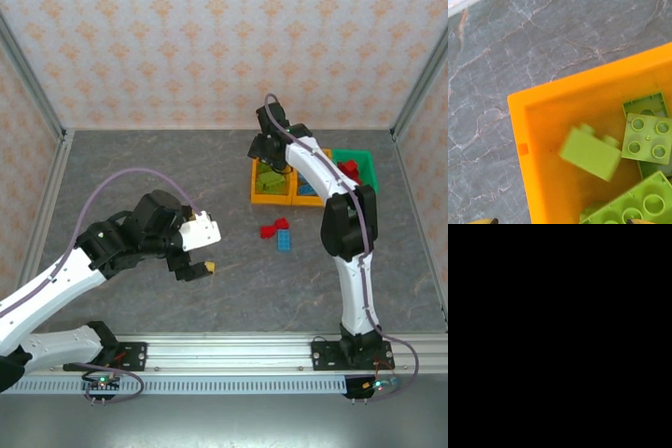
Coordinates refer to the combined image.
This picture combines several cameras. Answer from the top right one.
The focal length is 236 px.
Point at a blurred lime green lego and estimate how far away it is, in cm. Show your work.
Pixel: (590, 153)
Edges: (567, 138), (618, 164)
Size in the image = √((618 − 567)² + (164 − 138)²) = 57 px
Actual size ≈ 3.4 cm
Depth = focal length × actual size / size in the image = 236 × 3.4 / 57 = 14.1 cm
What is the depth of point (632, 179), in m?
0.192
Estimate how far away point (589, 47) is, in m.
0.213
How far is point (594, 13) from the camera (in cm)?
21.4
